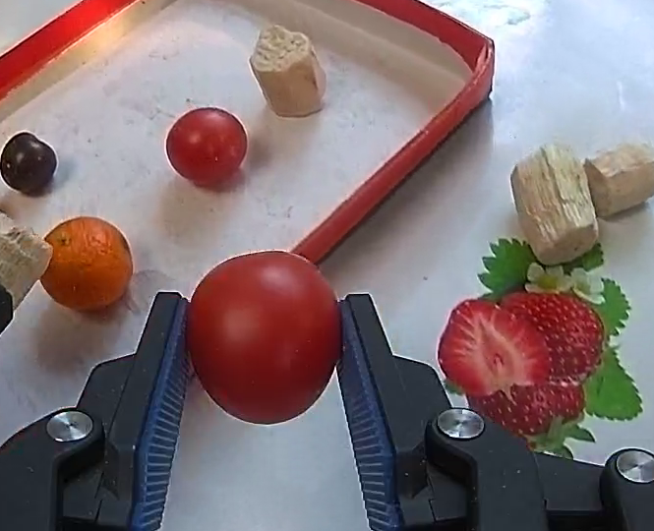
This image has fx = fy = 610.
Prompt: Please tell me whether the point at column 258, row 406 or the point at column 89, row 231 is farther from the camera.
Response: the point at column 89, row 231

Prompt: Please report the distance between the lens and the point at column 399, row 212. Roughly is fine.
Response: ~234 mm

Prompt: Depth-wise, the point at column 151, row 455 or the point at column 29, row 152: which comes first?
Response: the point at column 151, row 455

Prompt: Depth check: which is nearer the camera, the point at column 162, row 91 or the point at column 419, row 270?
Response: the point at column 419, row 270

